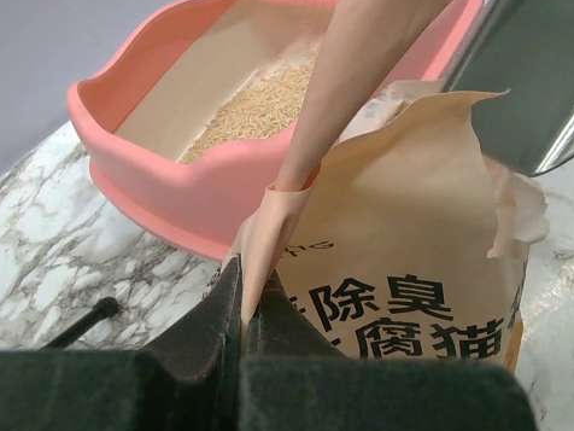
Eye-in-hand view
### What's the depth to the spot at pixel (241, 332), in inches? Format: JSON
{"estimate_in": 3.5}

### Estimate the distance that separates the spot at pixel (392, 41) and the spot at pixel (283, 3). Answer in inches. Format: JSON
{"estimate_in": 19.0}

### quick check: the spot at pixel (362, 343) or the spot at pixel (263, 3) closer to cam? Format: JSON
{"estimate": "spot at pixel (362, 343)"}

### Pick the farther one: the spot at pixel (473, 184) or the spot at pixel (147, 145). Format: JSON
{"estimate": "spot at pixel (147, 145)"}

### From the camera, how far is the spot at pixel (283, 3), in inches? Format: JSON
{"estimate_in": 20.4}

### Along the viewing direction, how far away is the spot at pixel (392, 41), in inches? Format: JSON
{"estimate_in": 3.2}

### Judging from the image, how far is the spot at pixel (263, 3) from the spot at pixel (147, 145), in inches? Format: JSON
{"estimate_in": 8.2}

